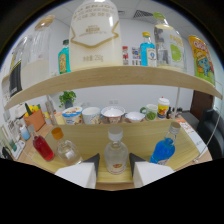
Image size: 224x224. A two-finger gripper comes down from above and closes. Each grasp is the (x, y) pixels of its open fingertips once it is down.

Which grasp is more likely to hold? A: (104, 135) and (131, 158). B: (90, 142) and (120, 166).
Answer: A

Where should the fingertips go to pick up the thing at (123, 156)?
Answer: [[95, 149], [136, 145]]

